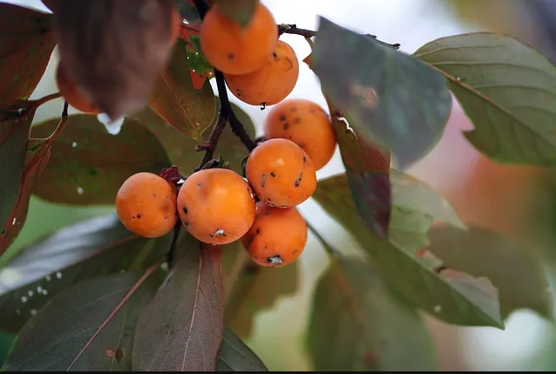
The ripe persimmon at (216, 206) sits 326 mm from the camera.
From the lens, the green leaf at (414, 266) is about 445 mm away.
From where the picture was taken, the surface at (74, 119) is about 417 mm away.
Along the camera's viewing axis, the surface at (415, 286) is 451 mm out.
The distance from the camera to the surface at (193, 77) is 339 mm.
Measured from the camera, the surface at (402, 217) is 453 mm away.
